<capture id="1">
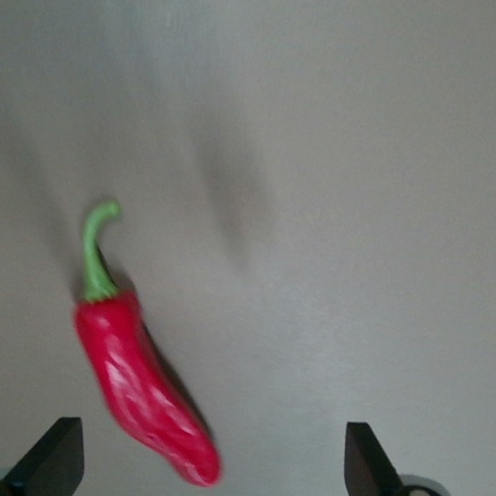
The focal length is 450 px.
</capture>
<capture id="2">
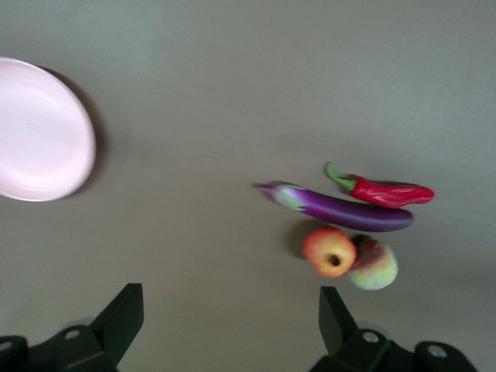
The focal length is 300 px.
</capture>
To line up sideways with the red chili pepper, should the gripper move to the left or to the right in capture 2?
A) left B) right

B

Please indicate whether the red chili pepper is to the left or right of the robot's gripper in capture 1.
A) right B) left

B

